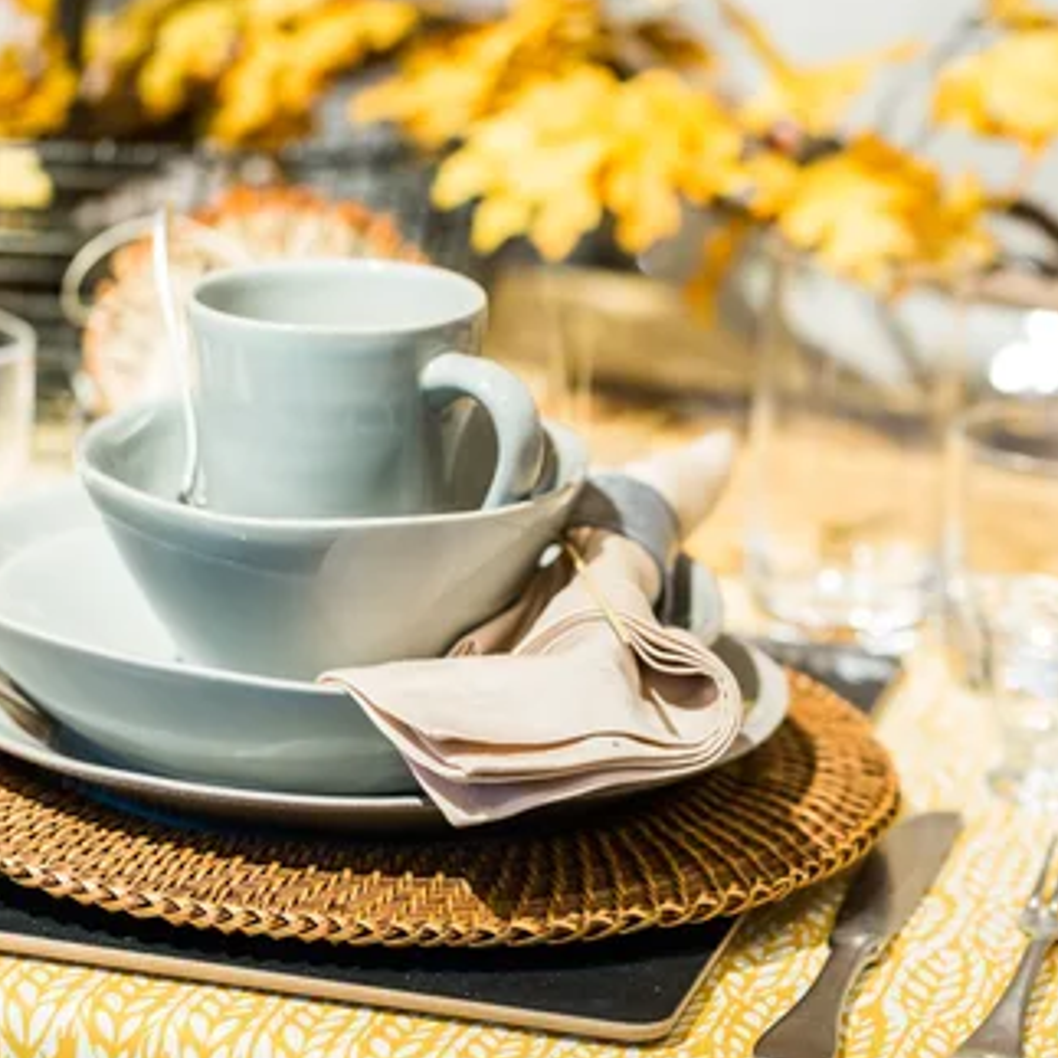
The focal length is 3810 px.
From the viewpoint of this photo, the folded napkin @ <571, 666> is 109 centimeters away.
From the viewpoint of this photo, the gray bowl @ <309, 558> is 110 centimeters away.
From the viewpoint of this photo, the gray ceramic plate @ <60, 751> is 113 centimeters away.
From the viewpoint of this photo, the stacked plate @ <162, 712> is 109 centimeters away.
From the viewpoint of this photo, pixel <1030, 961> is 110 centimeters away.
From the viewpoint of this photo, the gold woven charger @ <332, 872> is 108 centimeters away.
